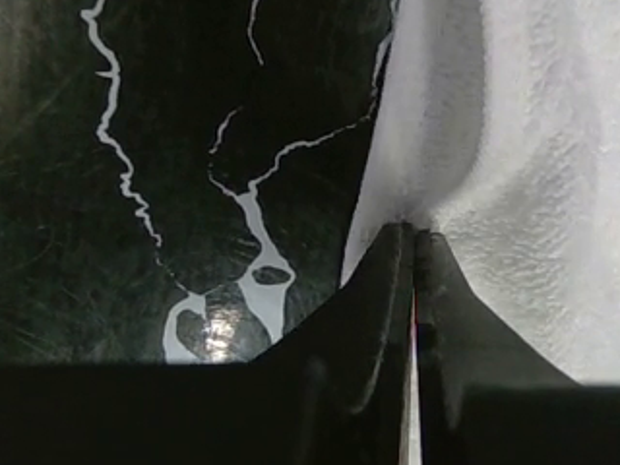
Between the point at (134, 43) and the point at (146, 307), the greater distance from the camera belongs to the point at (146, 307).
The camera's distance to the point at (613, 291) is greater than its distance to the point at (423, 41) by 0.04 meters.
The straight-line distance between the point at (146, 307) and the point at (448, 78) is 0.07 meters.
